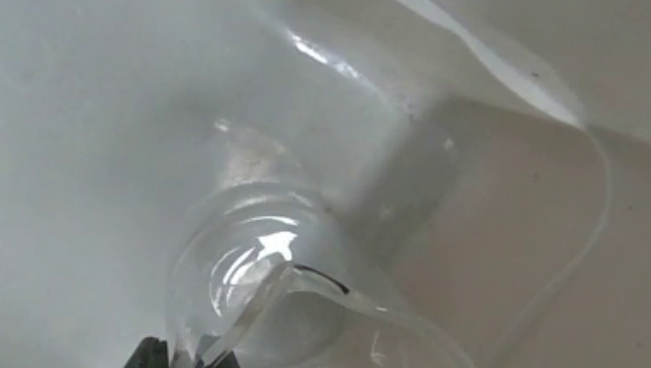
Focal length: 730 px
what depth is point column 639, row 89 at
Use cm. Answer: roughly 20.0 cm
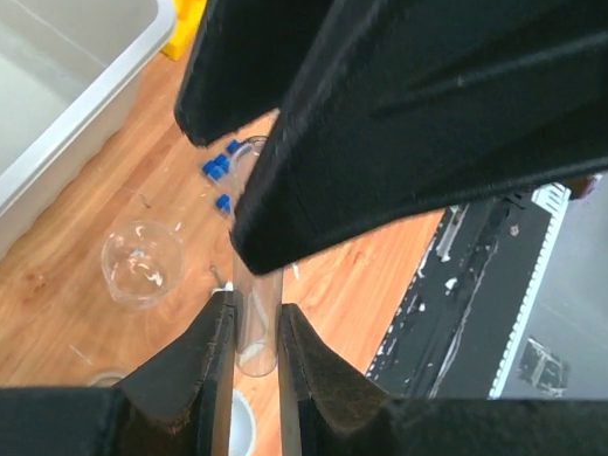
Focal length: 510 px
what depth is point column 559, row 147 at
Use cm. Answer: roughly 8.6 cm
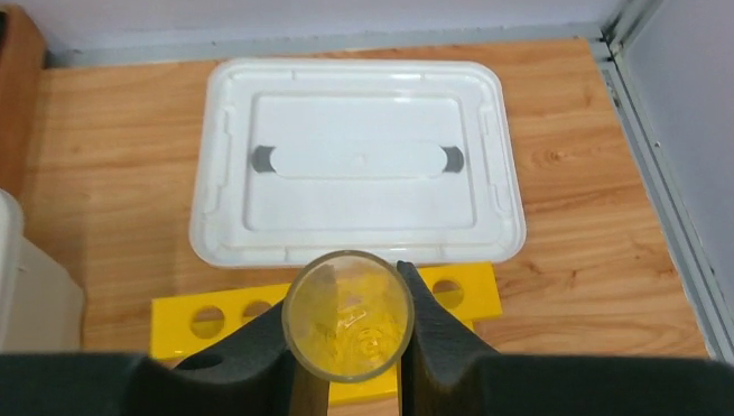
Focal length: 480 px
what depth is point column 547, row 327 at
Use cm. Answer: roughly 41.0 cm
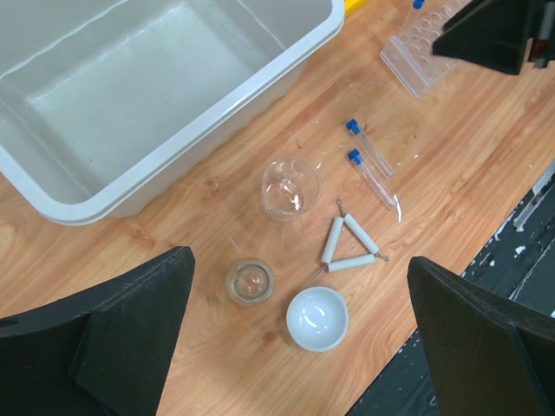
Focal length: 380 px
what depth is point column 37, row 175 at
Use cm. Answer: roughly 27.3 cm
